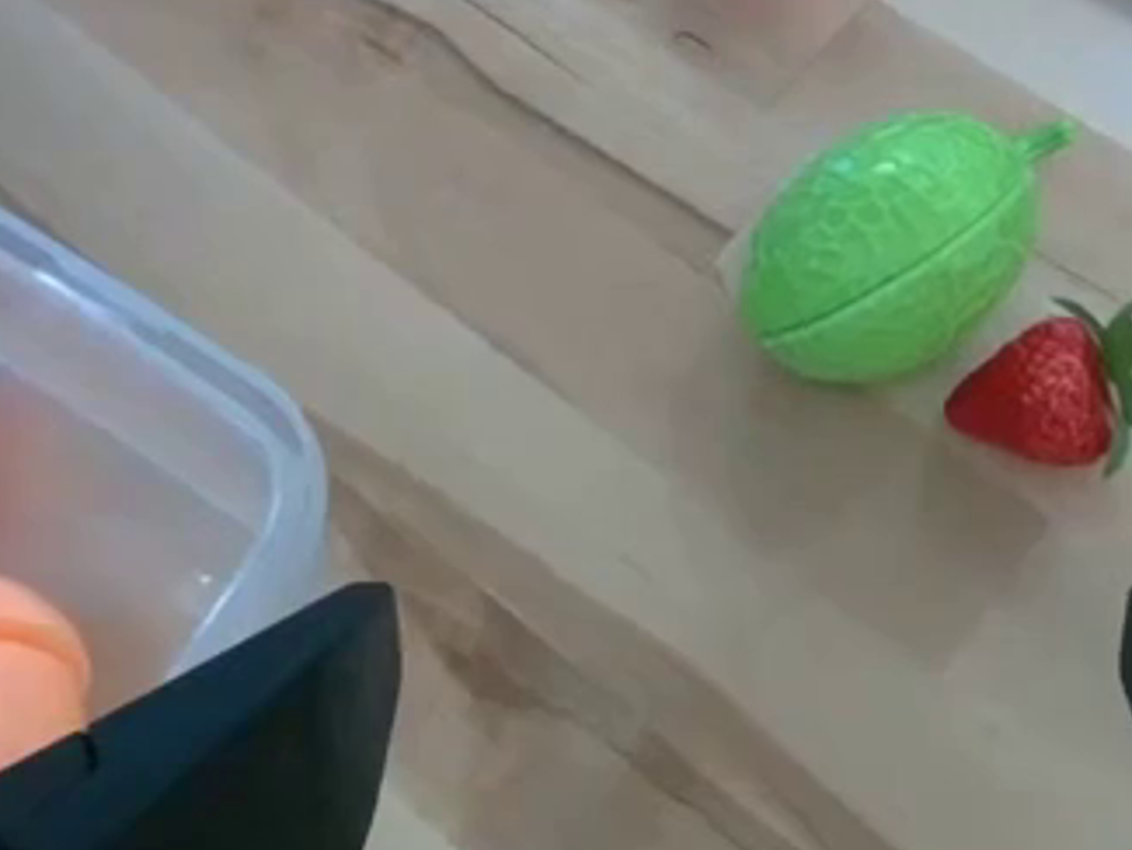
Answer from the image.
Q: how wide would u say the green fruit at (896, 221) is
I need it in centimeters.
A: 4.6 centimeters
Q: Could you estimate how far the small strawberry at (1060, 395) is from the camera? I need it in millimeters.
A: 227 millimeters
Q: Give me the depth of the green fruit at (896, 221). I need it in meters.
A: 0.225 meters
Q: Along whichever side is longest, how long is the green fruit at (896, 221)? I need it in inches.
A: 2.6 inches
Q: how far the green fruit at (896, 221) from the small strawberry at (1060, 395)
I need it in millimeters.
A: 48 millimeters
